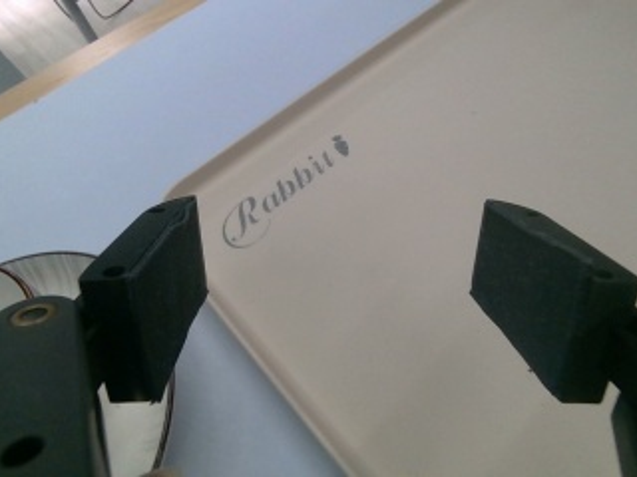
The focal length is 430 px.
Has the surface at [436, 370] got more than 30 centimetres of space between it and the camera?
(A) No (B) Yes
A

